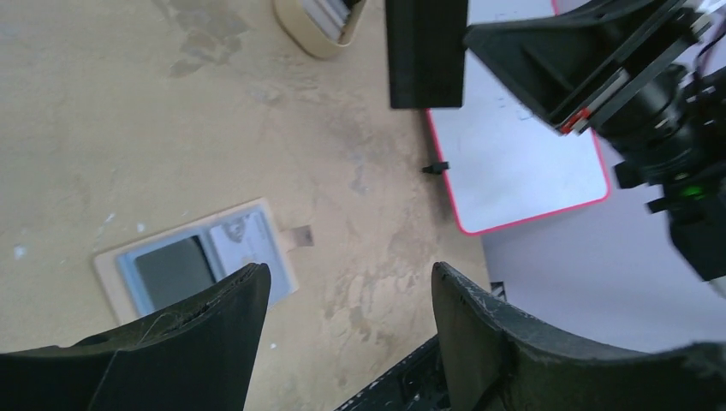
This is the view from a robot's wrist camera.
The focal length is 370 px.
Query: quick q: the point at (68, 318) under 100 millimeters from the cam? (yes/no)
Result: No.
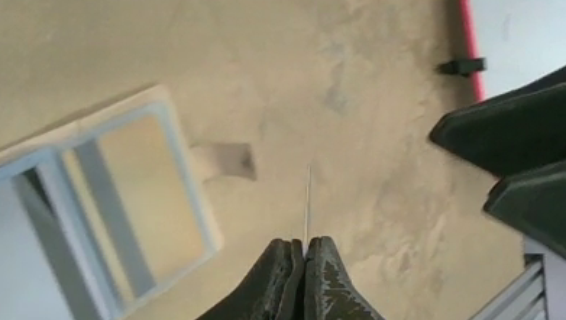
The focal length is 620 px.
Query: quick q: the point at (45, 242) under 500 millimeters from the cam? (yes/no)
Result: Yes.
